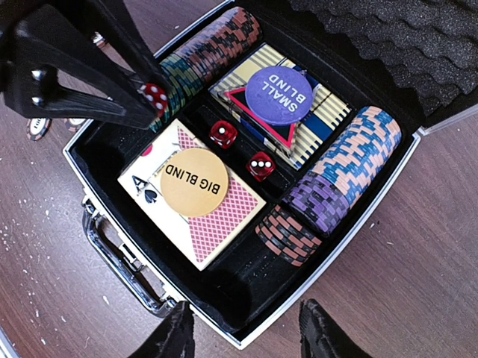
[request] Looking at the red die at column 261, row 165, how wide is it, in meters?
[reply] Roughly 0.017m.
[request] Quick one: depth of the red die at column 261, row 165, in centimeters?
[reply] Roughly 17.6cm.
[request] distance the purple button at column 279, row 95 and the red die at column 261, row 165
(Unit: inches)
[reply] Roughly 2.0in.
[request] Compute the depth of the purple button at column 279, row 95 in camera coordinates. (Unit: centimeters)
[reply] Roughly 16.5cm.
